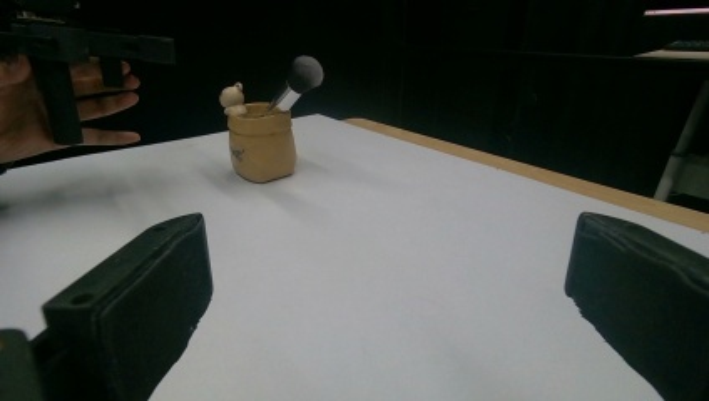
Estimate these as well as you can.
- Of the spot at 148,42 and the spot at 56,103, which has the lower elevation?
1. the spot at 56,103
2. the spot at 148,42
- 1
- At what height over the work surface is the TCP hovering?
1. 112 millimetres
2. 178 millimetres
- 1
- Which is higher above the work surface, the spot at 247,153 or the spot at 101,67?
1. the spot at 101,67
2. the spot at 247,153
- 1
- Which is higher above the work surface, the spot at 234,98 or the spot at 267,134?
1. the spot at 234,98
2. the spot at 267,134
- 1
